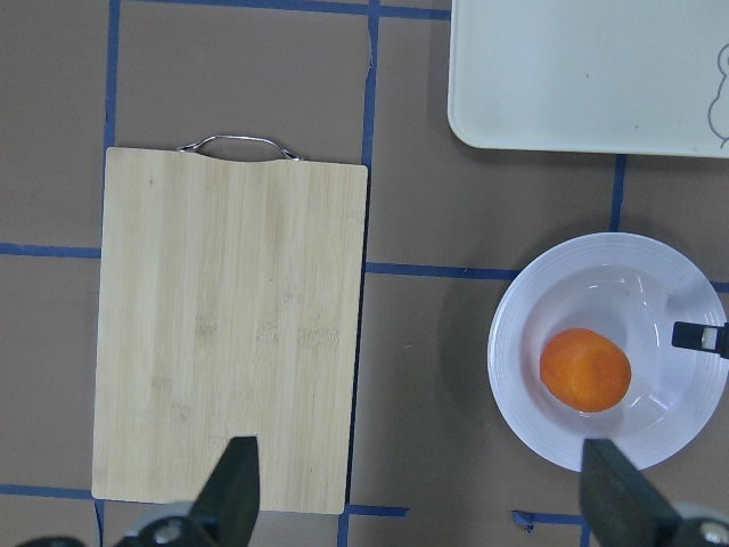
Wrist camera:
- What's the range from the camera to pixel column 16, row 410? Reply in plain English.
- From the lens, pixel column 16, row 410 is about 51.4 centimetres away.
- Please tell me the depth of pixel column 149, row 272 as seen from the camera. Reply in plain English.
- Pixel column 149, row 272 has a depth from the camera of 50.0 centimetres.
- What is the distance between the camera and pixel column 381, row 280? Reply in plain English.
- The camera is separated from pixel column 381, row 280 by 50.8 centimetres.
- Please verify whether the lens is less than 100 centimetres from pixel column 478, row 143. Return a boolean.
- True
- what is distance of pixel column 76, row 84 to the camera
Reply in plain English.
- Pixel column 76, row 84 sits 49.4 centimetres from the camera.
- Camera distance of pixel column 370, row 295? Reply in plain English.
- The depth of pixel column 370, row 295 is 50.9 centimetres.
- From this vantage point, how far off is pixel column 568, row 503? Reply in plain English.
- Looking through the camera, pixel column 568, row 503 is about 52.6 centimetres away.
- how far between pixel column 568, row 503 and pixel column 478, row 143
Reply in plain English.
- The real-world distance between pixel column 568, row 503 and pixel column 478, row 143 is approximately 36.7 centimetres.
